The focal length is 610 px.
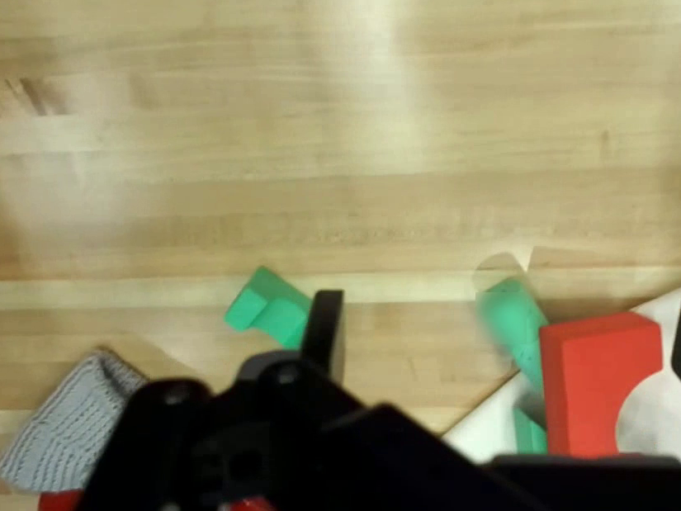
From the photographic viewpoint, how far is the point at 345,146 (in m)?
0.425

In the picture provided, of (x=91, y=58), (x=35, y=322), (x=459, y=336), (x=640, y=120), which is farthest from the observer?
(x=35, y=322)

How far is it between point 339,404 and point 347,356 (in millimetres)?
397

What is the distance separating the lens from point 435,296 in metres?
0.464

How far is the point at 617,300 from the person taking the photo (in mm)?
440

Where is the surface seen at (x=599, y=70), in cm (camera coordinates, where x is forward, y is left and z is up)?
(37.6, -16.8, 12.0)

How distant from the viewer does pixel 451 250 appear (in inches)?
17.56

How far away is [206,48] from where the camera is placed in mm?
411

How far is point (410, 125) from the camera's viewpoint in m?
0.412

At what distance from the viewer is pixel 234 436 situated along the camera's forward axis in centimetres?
11.1

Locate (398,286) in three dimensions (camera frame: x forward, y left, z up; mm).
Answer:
(465, -45, -24)

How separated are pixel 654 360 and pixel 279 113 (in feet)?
1.002

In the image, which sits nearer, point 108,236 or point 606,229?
point 606,229

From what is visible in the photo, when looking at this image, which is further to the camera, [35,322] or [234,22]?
[35,322]

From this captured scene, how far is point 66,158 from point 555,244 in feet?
1.188

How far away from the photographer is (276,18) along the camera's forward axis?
0.395 meters

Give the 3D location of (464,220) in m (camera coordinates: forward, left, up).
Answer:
(0.435, -0.091, 0.025)

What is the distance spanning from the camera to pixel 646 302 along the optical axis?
0.436 m

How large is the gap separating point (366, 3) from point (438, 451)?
0.351 meters

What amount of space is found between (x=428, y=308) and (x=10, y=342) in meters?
0.353

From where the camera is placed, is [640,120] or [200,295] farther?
[200,295]

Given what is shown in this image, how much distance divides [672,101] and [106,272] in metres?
0.433

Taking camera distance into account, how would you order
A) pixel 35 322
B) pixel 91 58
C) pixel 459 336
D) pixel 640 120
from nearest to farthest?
pixel 640 120 < pixel 91 58 < pixel 459 336 < pixel 35 322
